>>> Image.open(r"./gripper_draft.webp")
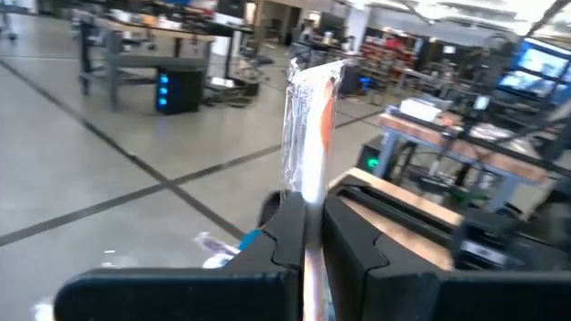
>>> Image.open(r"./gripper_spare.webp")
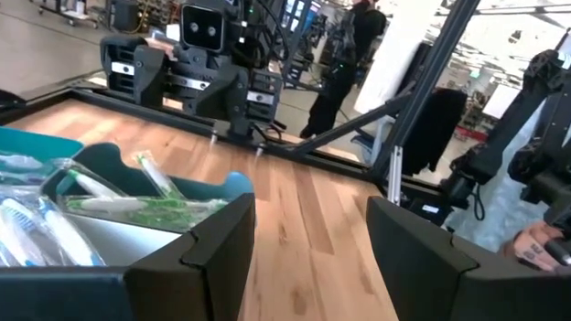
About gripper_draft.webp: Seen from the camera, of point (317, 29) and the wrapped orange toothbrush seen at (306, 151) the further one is point (317, 29).
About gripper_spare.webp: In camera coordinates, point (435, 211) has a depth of 2.5 feet.
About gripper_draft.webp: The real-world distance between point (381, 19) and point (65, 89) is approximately 15.0 feet.
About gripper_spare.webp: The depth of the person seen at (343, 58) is 5.2 feet.
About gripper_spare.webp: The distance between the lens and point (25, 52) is 10.2 feet.
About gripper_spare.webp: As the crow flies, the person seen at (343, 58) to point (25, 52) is 11.4 feet.
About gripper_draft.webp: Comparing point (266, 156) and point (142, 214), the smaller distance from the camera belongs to point (142, 214).
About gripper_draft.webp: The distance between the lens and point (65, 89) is 10.8 feet.
